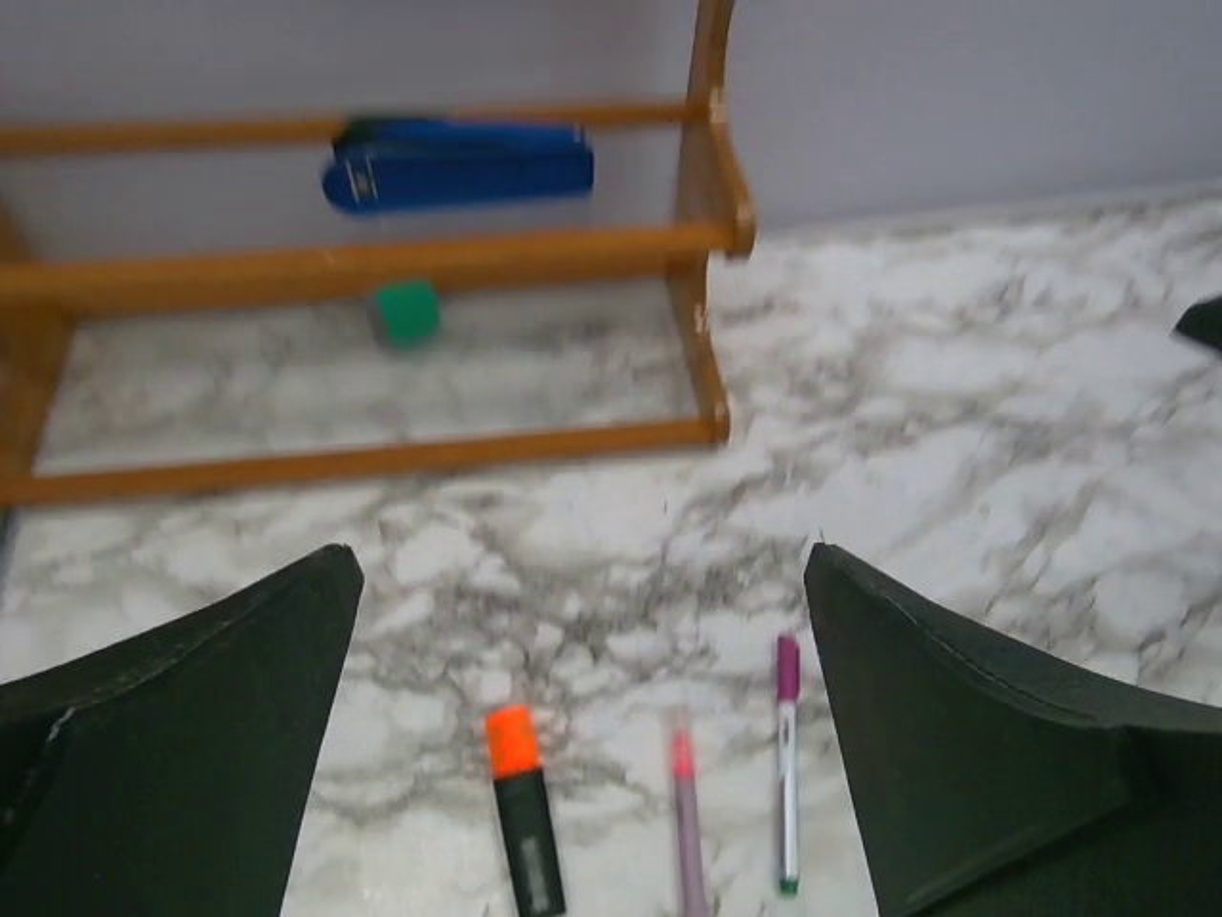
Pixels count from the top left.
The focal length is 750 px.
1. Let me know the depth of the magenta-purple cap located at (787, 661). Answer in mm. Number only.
449
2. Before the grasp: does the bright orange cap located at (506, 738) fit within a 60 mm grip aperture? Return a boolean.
True
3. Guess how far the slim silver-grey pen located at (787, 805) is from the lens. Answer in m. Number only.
0.409
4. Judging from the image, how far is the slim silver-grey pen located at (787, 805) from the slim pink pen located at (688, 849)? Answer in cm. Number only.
6.0
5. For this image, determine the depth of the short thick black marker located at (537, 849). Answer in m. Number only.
0.385
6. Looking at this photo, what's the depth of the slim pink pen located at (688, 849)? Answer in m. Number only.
0.393
